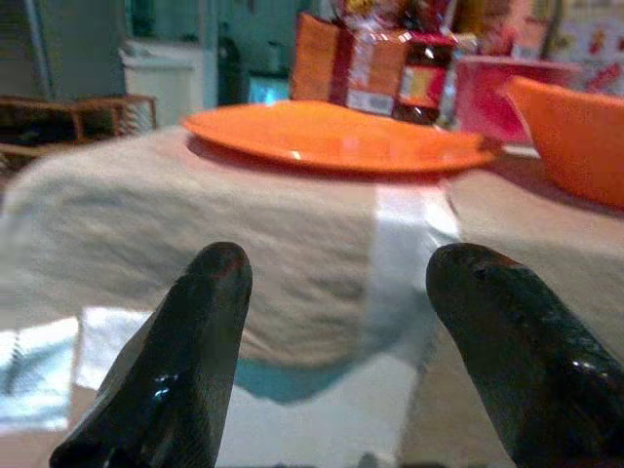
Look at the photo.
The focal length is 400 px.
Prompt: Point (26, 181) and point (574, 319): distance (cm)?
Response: 24.7

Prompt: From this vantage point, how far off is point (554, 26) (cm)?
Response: 50.0

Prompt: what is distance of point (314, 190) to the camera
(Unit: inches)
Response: 8.2

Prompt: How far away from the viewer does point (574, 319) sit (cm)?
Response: 6.5

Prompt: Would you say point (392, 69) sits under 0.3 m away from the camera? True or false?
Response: False.

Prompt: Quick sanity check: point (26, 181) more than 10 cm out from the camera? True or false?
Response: True.

